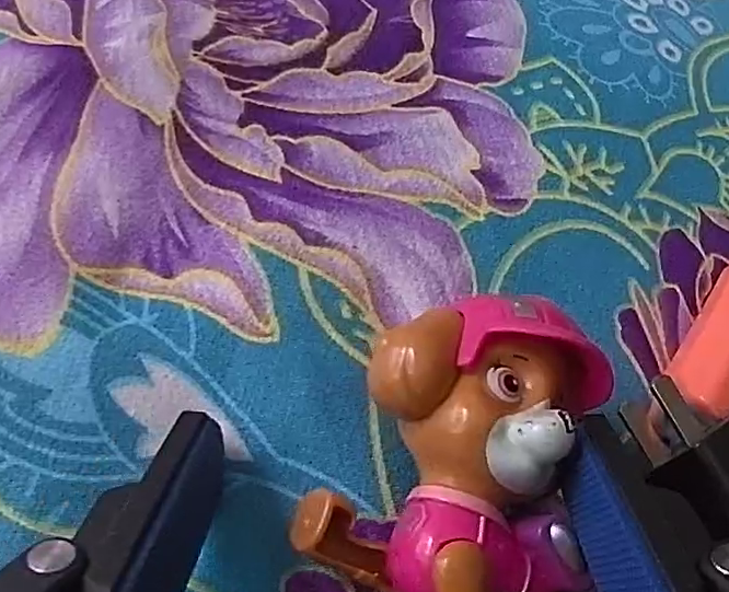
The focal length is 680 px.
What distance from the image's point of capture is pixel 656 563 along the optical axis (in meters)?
0.077

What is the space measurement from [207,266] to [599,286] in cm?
9.5

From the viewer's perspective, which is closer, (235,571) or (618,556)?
(618,556)

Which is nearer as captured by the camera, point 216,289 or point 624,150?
point 216,289

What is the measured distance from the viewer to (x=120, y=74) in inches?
6.09

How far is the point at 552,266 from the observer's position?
0.161m

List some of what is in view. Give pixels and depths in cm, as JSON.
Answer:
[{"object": "floral blanket", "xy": [155, 135], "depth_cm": 15.0}, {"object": "toy dog", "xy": [473, 496], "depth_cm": 11.0}]

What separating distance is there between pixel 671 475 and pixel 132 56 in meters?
0.158

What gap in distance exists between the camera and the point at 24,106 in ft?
0.472

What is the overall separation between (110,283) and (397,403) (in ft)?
0.209

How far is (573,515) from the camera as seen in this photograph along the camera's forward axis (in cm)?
10.8

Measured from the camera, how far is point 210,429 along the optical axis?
113mm

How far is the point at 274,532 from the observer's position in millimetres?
118

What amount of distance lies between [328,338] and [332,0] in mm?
107

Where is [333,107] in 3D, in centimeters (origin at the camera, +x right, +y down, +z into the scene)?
(-0.8, -4.8, 16.7)

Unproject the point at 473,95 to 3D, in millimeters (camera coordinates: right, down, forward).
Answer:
(30, -56, 181)

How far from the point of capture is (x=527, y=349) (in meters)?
0.117

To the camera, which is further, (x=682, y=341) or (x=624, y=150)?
(x=624, y=150)
